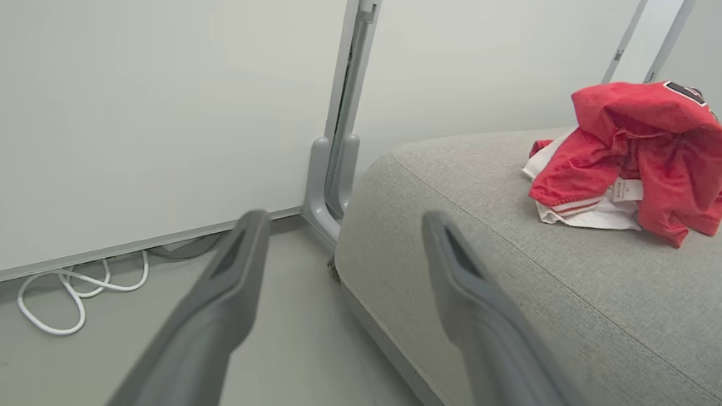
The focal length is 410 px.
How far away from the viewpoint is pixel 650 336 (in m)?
0.337

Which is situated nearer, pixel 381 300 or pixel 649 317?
pixel 649 317

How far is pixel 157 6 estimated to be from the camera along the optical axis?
0.532 meters

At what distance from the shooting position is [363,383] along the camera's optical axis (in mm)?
635

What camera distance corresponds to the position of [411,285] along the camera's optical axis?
518mm

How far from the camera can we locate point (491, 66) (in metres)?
1.014

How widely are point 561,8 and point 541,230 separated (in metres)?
0.884

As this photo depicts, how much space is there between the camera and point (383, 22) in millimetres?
764

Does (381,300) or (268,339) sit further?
(268,339)

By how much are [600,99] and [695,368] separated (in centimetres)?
26.1

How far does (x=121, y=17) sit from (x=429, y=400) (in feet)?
2.131

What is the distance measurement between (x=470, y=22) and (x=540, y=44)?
0.307 metres

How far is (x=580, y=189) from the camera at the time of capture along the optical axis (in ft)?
1.408

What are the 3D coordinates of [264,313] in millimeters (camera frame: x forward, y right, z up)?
(715, -168, -195)

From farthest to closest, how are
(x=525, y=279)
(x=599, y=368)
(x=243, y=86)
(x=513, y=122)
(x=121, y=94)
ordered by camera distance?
(x=513, y=122), (x=243, y=86), (x=121, y=94), (x=525, y=279), (x=599, y=368)

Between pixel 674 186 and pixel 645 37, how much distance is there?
3.895ft

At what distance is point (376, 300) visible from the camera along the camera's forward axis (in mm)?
588

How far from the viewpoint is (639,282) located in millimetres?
376

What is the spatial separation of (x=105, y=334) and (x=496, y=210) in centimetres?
60.5

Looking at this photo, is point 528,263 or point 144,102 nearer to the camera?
point 528,263

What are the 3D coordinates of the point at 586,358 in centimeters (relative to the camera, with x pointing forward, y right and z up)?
(35.3, 19.8, -13.7)

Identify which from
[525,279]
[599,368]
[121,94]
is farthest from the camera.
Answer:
[121,94]

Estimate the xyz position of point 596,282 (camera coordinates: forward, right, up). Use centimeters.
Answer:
(38.0, 22.3, -7.5)
